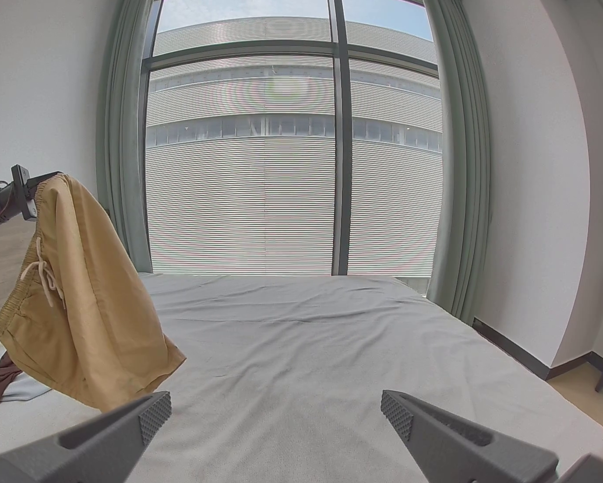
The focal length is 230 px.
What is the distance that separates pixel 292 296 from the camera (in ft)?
3.488

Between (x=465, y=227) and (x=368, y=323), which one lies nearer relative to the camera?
(x=368, y=323)

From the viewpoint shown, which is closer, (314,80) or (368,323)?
(368,323)

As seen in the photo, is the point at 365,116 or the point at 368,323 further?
the point at 365,116

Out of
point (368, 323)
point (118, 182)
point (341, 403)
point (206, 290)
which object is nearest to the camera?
point (341, 403)

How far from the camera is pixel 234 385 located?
1.445 feet

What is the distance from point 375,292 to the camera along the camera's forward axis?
1162 millimetres

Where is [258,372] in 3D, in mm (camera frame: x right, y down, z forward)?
(-102, 321, 497)

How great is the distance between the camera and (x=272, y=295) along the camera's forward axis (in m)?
1.067

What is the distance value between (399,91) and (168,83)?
168.8 cm

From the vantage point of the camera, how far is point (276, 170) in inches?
61.31

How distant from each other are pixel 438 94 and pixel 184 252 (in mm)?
2251

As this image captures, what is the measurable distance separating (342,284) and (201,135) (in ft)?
4.526

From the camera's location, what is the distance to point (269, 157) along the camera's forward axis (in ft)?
5.065

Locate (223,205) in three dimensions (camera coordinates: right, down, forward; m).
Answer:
(-0.539, -0.257, 1.534)

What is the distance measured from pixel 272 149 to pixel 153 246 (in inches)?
43.88

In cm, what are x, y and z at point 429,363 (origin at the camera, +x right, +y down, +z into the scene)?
(36.8, 32.1, 53.8)

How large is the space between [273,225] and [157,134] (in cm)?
111.7

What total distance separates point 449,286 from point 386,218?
2.148 feet

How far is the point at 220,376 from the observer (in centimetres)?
46.9

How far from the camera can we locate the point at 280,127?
1.531 metres

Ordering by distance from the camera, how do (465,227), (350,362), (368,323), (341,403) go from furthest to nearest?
(465,227), (368,323), (350,362), (341,403)

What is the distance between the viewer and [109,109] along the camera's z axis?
1189mm
